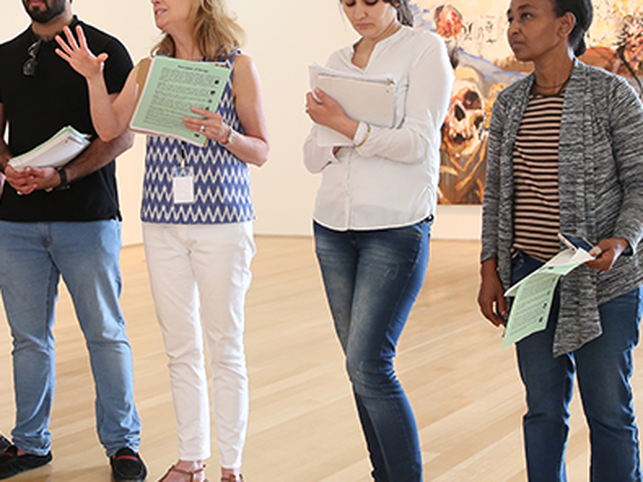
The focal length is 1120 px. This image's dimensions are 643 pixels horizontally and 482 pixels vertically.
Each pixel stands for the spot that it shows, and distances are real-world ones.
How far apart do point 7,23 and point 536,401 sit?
775cm

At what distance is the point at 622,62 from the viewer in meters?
10.0

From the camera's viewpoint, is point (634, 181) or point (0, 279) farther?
point (0, 279)

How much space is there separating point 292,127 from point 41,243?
820 cm

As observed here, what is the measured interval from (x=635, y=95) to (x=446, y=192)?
819 cm

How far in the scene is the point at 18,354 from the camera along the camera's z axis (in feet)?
11.9

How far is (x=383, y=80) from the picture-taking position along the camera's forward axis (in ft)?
9.35

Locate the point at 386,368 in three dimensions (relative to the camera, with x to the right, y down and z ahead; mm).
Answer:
(164, 331, 2971)

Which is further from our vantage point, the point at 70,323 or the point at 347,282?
the point at 70,323

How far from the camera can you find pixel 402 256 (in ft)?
9.46

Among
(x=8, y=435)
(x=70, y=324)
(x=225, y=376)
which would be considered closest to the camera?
(x=225, y=376)

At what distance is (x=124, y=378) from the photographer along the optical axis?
3643mm

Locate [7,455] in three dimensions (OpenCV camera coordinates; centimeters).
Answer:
(-106, 73, 373)

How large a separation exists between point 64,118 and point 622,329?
1780mm

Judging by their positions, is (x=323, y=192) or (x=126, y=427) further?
(x=126, y=427)

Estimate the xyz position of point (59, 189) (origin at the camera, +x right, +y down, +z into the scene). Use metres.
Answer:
(-0.82, -0.16, 3.46)

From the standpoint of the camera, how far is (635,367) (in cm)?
522

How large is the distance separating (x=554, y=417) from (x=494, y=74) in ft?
26.2

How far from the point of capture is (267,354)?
18.6 feet

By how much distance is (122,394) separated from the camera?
3642mm

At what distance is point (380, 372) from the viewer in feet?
9.71

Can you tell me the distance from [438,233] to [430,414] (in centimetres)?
675

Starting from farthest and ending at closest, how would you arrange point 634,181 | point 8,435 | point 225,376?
point 8,435 → point 225,376 → point 634,181
